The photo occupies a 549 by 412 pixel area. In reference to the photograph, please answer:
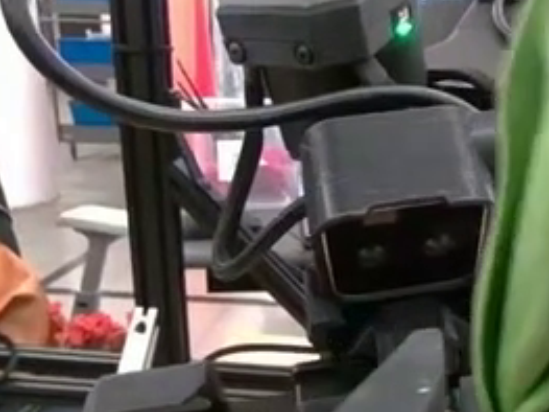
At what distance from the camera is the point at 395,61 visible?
0.227 metres

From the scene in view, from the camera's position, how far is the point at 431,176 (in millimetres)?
174

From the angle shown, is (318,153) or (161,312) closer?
(318,153)

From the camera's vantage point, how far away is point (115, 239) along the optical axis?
152.4 centimetres

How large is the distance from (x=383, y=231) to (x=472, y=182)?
27 millimetres

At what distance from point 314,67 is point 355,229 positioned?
2.61 inches

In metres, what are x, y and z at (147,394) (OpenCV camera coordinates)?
(-0.033, 0.051, 0.189)

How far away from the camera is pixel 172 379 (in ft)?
0.631

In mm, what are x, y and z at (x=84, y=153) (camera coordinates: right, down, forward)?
(-1354, -377, 5444)

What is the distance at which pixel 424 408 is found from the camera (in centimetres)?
7.3

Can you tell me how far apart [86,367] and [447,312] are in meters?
0.592

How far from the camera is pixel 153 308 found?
634 mm

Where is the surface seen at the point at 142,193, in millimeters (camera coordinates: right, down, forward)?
(-106, -10, 607)

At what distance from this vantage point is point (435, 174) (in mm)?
174

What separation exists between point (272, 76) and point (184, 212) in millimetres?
400

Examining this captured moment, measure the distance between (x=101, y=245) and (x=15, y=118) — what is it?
3.075 meters

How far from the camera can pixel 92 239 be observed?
1564 mm

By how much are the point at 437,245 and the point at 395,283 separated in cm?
1.9

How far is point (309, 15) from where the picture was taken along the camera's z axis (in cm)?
21.1

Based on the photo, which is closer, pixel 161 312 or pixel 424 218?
pixel 424 218
